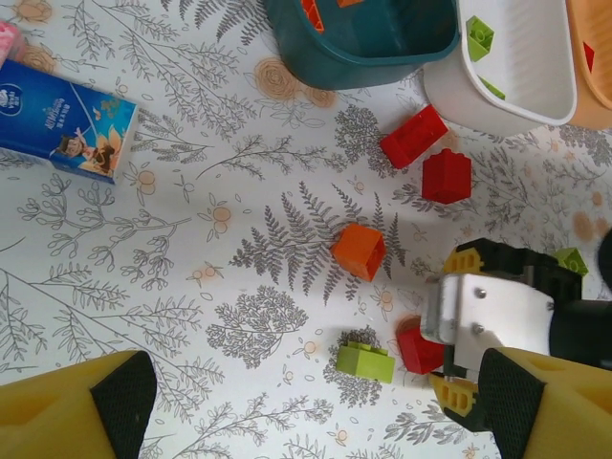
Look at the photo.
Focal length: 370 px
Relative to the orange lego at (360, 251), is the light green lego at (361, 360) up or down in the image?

Down.

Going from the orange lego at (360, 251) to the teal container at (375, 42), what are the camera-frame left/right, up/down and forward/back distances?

Right: 0.026 m, up: 0.202 m and forward: 0.076 m.

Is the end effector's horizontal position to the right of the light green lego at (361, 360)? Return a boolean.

False

